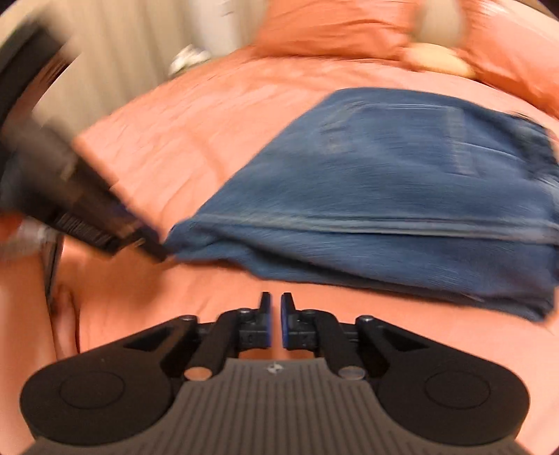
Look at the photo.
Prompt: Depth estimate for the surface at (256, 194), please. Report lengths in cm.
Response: Somewhere near 20.3 centimetres.

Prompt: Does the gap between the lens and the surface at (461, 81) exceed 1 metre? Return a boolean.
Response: False

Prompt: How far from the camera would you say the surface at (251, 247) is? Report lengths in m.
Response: About 0.189 metres.

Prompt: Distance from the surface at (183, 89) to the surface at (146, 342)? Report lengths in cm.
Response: Somewhere around 80.6 centimetres.

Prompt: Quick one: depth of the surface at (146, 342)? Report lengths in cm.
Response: It's about 7.2 centimetres away.

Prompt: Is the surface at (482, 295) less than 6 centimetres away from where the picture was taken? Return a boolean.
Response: False

